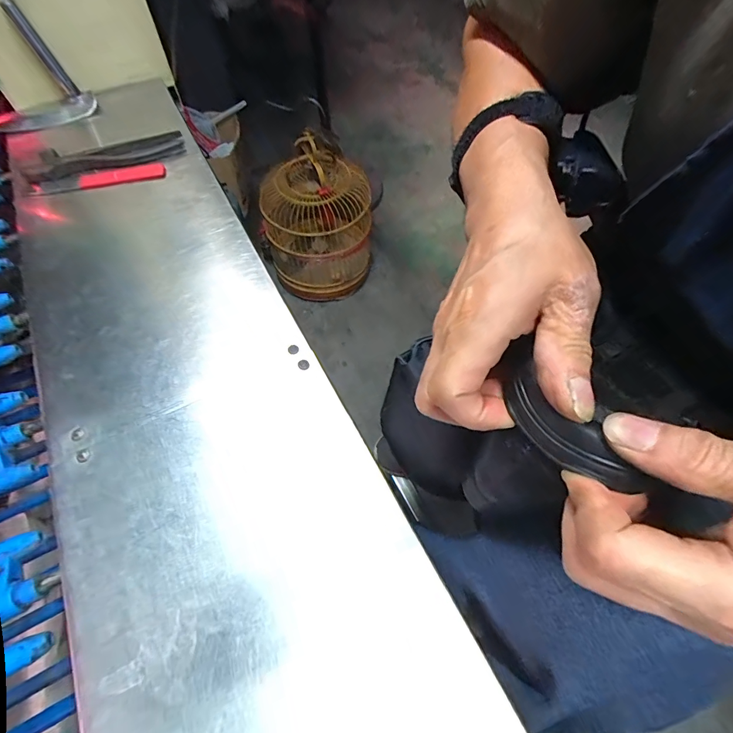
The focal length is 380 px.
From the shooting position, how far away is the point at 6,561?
29.2cm

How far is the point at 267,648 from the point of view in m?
0.24

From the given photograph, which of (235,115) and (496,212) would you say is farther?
(235,115)

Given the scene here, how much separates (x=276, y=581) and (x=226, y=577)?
0.03 metres

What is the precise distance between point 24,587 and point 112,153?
0.50m

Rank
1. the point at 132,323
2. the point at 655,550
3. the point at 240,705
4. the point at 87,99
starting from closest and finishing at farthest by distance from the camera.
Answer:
the point at 655,550 < the point at 240,705 < the point at 132,323 < the point at 87,99

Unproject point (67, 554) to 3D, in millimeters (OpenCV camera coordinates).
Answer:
(-213, 134, 267)

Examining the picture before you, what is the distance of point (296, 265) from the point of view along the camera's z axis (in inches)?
53.15

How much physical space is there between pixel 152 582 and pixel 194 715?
0.08 metres

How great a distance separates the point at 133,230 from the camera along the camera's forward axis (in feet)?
1.42

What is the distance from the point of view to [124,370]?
34.1 centimetres

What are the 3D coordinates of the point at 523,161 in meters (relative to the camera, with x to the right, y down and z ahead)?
(0.087, -0.114, 0.215)

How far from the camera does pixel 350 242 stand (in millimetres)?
1452

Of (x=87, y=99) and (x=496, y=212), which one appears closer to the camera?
(x=496, y=212)

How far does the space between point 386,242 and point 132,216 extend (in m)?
1.19

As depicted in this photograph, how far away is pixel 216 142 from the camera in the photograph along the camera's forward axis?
4.405 ft

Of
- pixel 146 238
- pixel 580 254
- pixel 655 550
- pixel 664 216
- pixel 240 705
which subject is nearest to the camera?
pixel 655 550

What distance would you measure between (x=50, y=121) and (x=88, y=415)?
1.811 feet

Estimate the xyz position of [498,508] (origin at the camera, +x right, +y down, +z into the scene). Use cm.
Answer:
(7.7, 8.3, 22.6)

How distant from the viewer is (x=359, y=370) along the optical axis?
3.871 ft

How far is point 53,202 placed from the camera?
0.46 m

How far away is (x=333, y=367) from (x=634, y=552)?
3.514 feet

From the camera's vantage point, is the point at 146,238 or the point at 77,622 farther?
the point at 146,238
